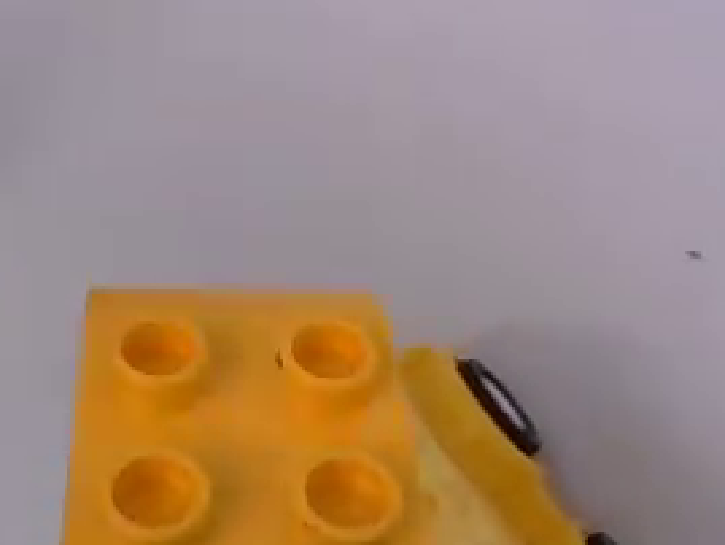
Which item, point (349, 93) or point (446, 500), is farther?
point (349, 93)

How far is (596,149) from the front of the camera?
271mm

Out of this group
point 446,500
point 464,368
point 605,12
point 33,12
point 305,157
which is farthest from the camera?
point 33,12

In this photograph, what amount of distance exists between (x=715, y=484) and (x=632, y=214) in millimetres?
65

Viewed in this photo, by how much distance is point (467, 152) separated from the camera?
0.935 feet

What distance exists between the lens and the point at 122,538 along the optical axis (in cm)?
8.6

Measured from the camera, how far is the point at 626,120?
10.62 inches

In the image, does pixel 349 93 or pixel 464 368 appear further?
pixel 349 93

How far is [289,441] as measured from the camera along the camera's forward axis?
0.097 m

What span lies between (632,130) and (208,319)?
0.186 m

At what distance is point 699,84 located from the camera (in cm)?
26.5

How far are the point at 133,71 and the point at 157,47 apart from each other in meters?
0.011

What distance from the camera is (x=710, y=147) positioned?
26.0 cm

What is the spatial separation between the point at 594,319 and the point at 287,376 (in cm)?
17.3

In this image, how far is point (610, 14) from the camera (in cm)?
27.8

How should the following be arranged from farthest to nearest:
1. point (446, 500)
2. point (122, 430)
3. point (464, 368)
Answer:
point (464, 368) → point (446, 500) → point (122, 430)

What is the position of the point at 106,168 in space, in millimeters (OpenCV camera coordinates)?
(-83, -34, 335)

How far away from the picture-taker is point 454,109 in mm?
290

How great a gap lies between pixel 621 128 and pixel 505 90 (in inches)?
1.29

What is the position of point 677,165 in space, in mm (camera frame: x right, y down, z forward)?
(75, -26, 262)

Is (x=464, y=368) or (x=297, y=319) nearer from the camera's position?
(x=297, y=319)

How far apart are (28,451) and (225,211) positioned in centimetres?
9.6

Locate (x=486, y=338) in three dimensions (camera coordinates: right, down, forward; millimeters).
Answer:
(30, 16, 270)
